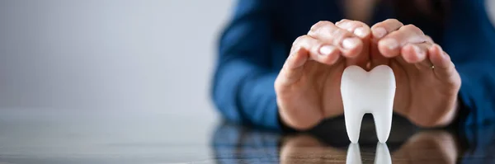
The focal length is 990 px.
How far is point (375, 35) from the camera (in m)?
0.928
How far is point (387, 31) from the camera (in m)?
0.933
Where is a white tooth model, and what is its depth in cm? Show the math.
Location: (368, 99)
Endpoints: (368, 72), (380, 142)
Span in pixels = sqrt((380 - 368)^2 + (142 - 72)^2) = 71 px
Real span ≈ 6.8 cm
Depth = focal length * real span / span in pixels = 990 * 6.8 / 71 = 94.8 cm
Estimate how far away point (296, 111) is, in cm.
114.5
